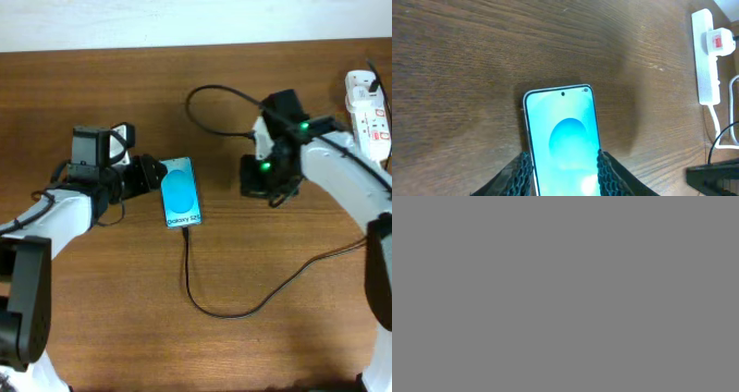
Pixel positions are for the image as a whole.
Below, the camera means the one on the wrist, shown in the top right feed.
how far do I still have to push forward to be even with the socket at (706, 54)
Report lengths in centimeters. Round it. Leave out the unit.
30
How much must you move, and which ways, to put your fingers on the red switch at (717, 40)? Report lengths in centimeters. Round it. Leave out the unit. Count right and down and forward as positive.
(30, -2, 29)
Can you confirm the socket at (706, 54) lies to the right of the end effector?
Yes
